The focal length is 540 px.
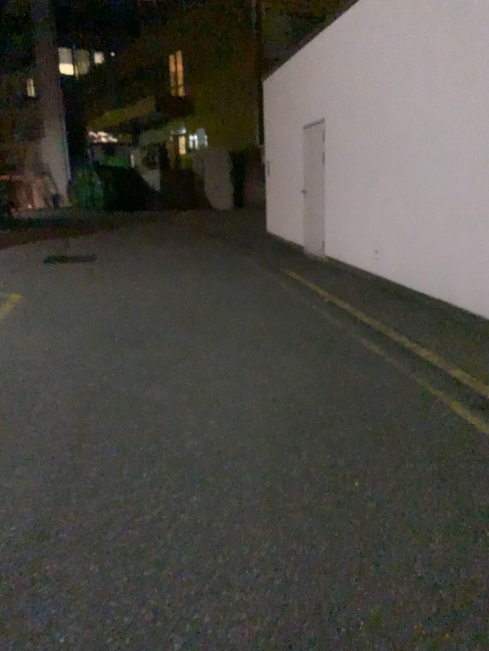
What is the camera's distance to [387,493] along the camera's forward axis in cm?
245

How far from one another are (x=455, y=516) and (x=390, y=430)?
800 mm

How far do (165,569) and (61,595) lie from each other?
363 mm

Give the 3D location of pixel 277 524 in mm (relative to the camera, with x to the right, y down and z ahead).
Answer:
(141, 847, 2240)

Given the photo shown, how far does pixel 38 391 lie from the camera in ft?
12.1

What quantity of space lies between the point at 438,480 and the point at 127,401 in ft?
6.28

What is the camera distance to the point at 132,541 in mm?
2141

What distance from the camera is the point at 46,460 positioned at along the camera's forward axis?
2.78 metres

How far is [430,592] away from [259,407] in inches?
65.0

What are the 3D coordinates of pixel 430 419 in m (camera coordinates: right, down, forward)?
(1.10, 0.59, 3.19)

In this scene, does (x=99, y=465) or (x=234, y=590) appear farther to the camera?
(x=99, y=465)

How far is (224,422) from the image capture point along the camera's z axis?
3.18m

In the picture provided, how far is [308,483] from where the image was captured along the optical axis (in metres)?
2.54

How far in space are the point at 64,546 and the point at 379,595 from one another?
1194 mm

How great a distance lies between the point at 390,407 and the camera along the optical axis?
3367mm

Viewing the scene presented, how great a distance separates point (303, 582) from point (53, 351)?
10.5ft

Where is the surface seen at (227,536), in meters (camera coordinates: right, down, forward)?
(-0.07, 0.87, 2.16)

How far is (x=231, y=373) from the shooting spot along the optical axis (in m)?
3.93

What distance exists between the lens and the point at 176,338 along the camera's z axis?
4.75 metres
